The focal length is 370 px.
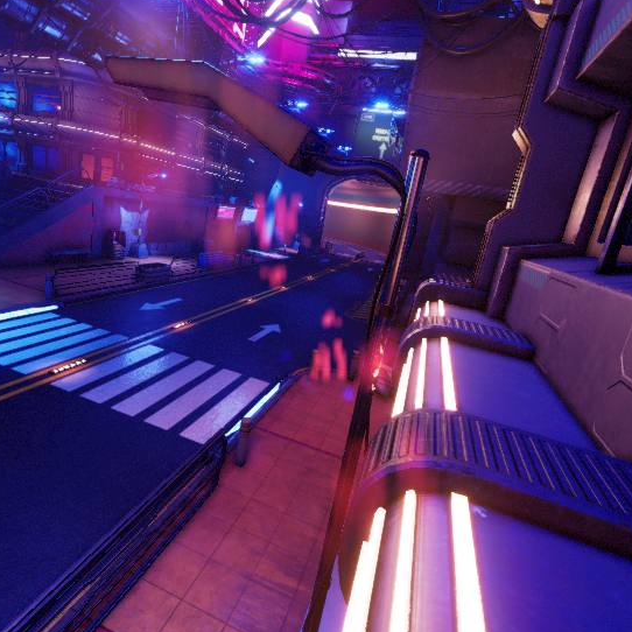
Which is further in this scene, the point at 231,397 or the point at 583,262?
the point at 231,397

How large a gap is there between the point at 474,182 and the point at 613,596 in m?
19.2

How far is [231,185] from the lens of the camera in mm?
49184

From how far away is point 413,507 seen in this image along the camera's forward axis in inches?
45.7

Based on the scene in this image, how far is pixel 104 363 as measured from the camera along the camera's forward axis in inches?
456

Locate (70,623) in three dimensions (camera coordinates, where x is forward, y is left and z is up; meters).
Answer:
(4.34, 2.81, -3.49)

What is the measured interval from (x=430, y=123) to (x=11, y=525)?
716 inches

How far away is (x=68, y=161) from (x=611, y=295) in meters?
37.6

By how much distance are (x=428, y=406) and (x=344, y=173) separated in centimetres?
126

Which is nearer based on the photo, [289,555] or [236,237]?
[289,555]

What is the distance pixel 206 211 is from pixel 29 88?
17013mm

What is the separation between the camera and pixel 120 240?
25253 mm

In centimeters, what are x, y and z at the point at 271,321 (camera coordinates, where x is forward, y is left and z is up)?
(1871, 229, -22)

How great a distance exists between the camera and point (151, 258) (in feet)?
90.3

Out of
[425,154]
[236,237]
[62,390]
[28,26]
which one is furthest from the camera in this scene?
[236,237]

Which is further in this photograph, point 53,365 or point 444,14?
point 444,14

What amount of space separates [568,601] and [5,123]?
1676 inches

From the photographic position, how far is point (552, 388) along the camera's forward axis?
2294mm

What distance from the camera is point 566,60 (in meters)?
3.39

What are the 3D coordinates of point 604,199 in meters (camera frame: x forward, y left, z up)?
(3.52, -2.70, 1.10)

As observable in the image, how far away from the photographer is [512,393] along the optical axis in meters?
2.11

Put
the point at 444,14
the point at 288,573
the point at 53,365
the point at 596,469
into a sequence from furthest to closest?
the point at 444,14 > the point at 53,365 > the point at 288,573 > the point at 596,469

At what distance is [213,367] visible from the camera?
1266cm
